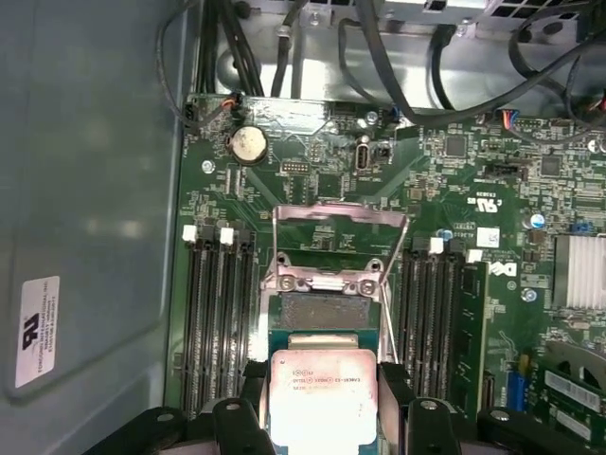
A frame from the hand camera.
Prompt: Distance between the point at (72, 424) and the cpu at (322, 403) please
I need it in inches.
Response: 3.6

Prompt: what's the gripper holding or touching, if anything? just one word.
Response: cpu

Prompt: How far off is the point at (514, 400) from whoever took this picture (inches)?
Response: 8.5

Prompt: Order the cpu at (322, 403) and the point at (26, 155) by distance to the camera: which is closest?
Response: point at (26, 155)

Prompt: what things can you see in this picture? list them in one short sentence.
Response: there's a green motherboard, a cpu, memory slots, a coin battery, black cables, a heatsink, a metal case and black gripper fingers.

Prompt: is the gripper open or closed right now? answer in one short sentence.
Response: it's closed around something it's gripping.

